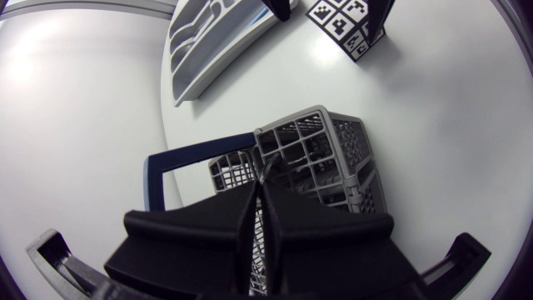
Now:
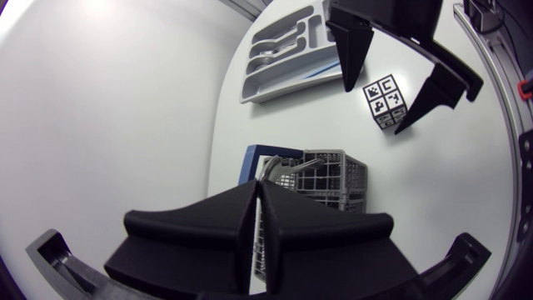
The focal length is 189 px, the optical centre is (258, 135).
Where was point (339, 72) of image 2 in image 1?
[271, 15]
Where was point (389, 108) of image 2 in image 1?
[355, 22]
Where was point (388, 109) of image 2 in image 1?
[355, 24]
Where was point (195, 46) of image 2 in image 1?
[120, 68]
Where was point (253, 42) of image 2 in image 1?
[171, 36]
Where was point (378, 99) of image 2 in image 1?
[334, 17]
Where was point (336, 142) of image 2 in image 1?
[302, 101]
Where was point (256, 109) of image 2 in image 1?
[197, 106]
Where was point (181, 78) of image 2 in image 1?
[116, 107]
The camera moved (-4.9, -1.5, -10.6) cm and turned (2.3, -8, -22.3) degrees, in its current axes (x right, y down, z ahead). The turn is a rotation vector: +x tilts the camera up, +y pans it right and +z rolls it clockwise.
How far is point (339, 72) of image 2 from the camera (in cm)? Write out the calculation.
Same point in image 1: (271, 15)
Lens distortion: too large to triangulate
Depth ~ 34.1 cm
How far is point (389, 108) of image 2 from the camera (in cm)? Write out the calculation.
Same point in image 1: (355, 22)
Lens distortion: too large to triangulate
Depth ~ 23.2 cm
